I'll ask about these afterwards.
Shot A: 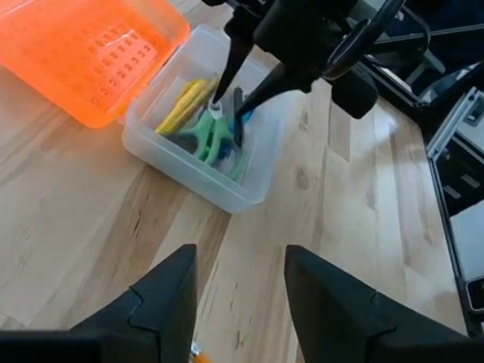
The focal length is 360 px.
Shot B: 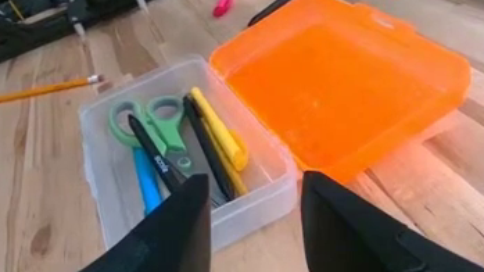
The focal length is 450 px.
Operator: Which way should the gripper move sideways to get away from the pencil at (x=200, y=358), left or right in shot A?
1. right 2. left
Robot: 1
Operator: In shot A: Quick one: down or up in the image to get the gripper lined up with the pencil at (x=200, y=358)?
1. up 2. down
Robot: 2
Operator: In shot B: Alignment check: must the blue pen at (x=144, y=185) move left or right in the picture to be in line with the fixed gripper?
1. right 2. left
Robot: 1
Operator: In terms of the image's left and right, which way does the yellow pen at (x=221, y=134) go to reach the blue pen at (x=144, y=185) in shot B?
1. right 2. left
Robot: 2
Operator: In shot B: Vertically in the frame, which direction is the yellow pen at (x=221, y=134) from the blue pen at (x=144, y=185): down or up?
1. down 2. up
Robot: 2
